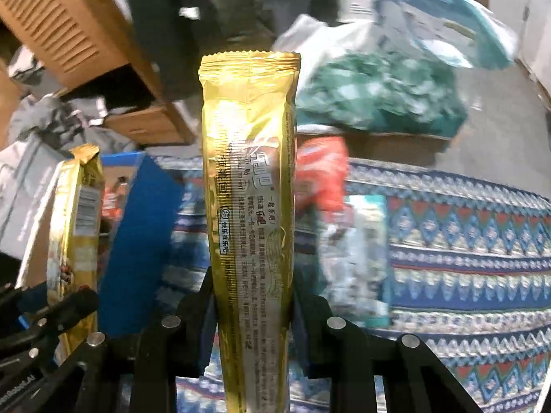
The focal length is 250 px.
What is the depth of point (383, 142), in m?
0.41
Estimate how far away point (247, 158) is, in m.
0.09
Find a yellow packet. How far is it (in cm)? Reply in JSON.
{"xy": [249, 89], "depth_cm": 8.3}
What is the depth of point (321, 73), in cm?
36.0
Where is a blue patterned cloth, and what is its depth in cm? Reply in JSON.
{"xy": [453, 253], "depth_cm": 24.3}
